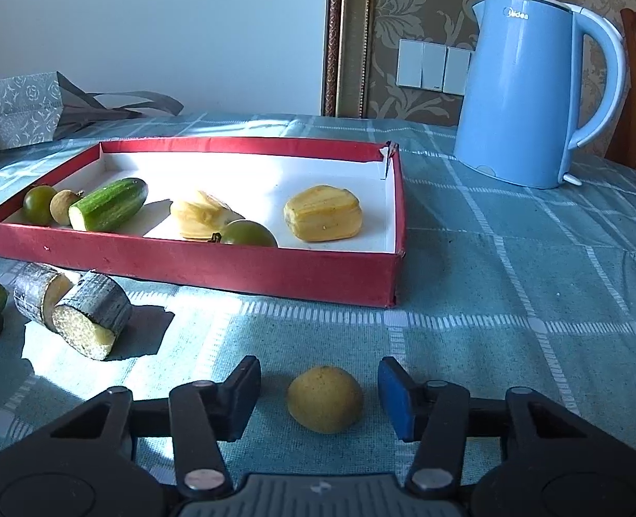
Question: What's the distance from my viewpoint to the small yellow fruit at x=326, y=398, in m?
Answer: 0.137 metres

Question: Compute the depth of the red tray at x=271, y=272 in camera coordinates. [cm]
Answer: 20.3 centimetres

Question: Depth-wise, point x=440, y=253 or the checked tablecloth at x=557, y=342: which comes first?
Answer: The checked tablecloth at x=557, y=342

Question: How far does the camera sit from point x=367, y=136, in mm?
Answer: 523 millimetres

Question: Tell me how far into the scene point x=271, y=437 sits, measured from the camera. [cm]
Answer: 14.2 centimetres

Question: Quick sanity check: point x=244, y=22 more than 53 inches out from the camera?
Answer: No

